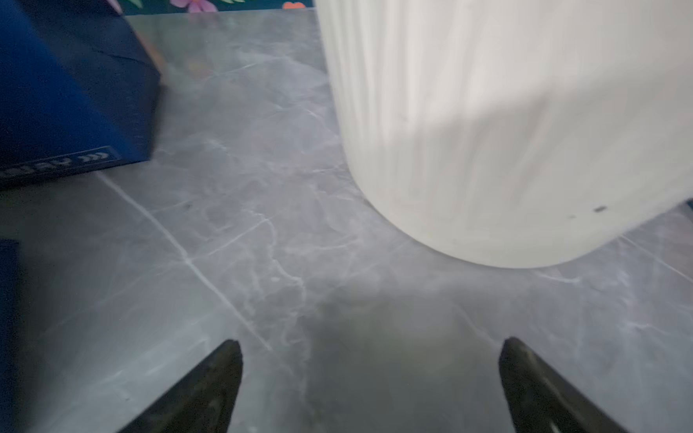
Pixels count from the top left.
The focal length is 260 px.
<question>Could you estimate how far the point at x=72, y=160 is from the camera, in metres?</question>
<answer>0.192 m</answer>
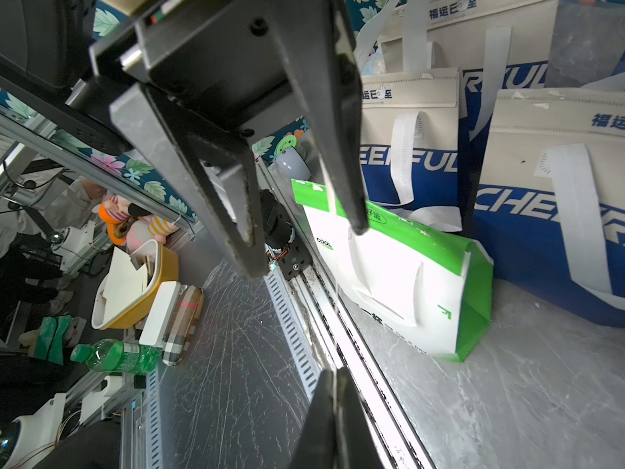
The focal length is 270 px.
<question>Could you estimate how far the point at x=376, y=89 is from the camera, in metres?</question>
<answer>0.307 m</answer>
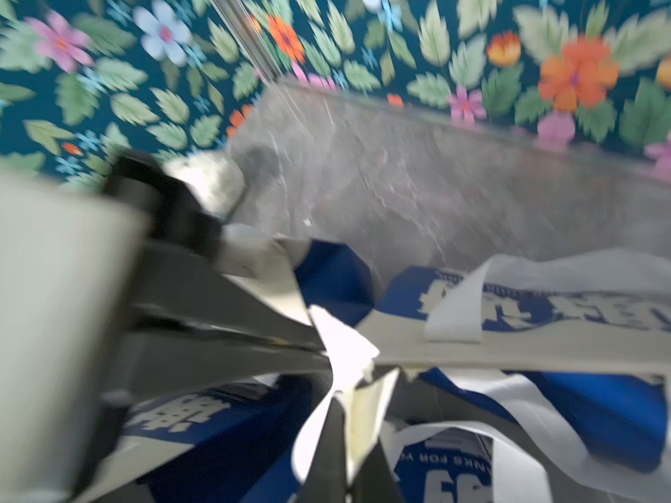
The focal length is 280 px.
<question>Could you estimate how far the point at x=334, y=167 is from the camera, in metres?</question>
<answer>0.484 m</answer>
